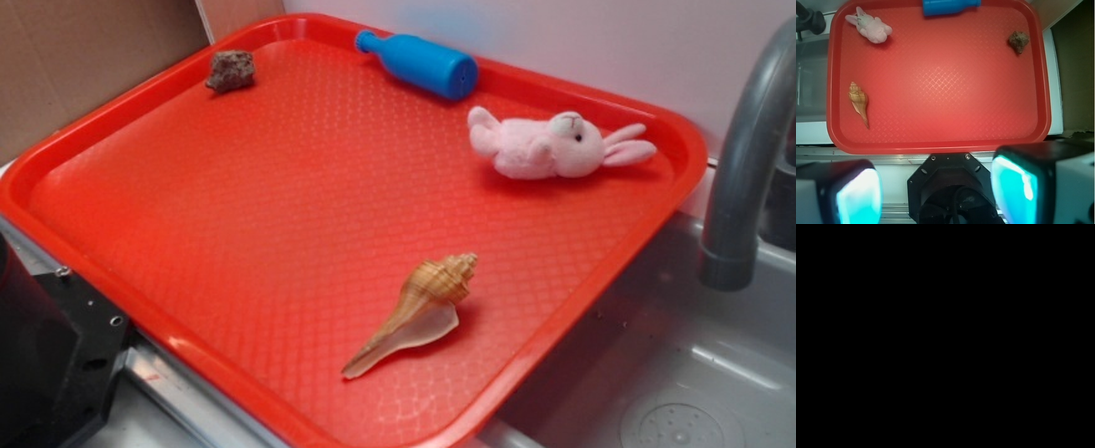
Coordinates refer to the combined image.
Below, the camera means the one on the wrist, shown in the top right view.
**Question:** Work out how far the rock @ (1020,41) is from the camera's viewpoint. Tell me briefly.
**Answer:** Depth: 11.0 inches.

**Question:** need width of the rock @ (1020,41)
Tell me briefly.
**Answer:** About 1.4 inches.

